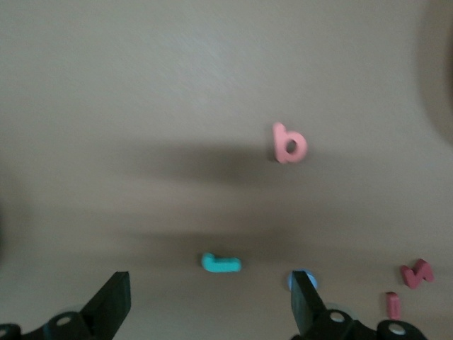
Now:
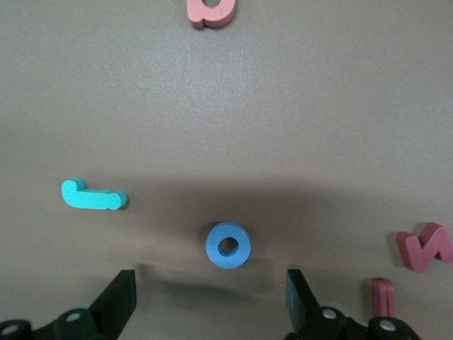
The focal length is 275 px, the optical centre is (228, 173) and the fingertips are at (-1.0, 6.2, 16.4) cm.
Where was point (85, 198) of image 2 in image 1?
[218, 266]
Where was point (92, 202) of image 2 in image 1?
[222, 268]
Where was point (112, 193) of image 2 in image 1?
[234, 262]
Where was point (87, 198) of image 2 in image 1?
[219, 266]
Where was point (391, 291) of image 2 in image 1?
[398, 300]
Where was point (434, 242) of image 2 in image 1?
[421, 271]
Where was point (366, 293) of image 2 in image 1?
[382, 301]
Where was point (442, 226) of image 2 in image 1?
[427, 262]
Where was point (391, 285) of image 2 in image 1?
[397, 296]
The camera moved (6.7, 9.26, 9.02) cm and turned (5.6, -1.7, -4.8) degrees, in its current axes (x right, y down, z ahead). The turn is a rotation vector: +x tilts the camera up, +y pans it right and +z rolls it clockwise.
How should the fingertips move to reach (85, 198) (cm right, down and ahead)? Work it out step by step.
Same point in image 1: (218, 266)
Lens distortion: small
Without the rotation = (218, 266) rotated by (-5.6, 1.7, 4.8) degrees = (217, 296)
Disparity in x = 217 - 85 = 132 px
Pixels from centre = 217 - 228 = -11 px
Depth = (focal length × move right - pixels from centre × move ahead) / disparity = (275 × 6.7 - (-11) × 9.02) / 132 = (1842.5 - (-99.22)) / 132 = 1941.72 / 132 = 14.7 cm
Right of the camera = (x - centre x) × depth / focal length = (85 - 228) × 14.7 / 275 = -7.6 cm
Down from the camera = (y - centre y) × depth / focal length = (198 - 173) × 14.7 / 275 = 1.3 cm
From the fingertips = (right, down, depth) - fingertips = (-7.6, 1.3, 14.7) - (-1.0, 6.2, 16.4) = (-6.6, -4.9, -1.7) cm
Between the fingers? no
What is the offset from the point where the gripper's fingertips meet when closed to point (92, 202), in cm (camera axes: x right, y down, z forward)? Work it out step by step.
Same point in image 1: (222, 268)
Lens distortion: small
Without the rotation = (222, 268) rotated by (-5.6, 1.7, 4.8) degrees = (221, 299)
Disparity in x = 221 - 92 = 129 px
Pixels from centre = 221 - 228 = -7 px
Depth = (focal length × move right - pixels from centre × move ahead) / disparity = (275 × 6.7 - (-7) × 9.02) / 129 = (1842.5 - (-63.14)) / 129 = 1905.64 / 129 = 14.8 cm
Right of the camera = (x - centre x) × depth / focal length = (92 - 228) × 14.8 / 275 = -7.3 cm
Down from the camera = (y - centre y) × depth / focal length = (202 - 173) × 14.8 / 275 = 1.6 cm
From the fingertips = (right, down, depth) - fingertips = (-7.3, 1.6, 14.8) - (-1.0, 6.2, 16.4) = (-6.3, -4.6, -1.6) cm
Between the fingers? no
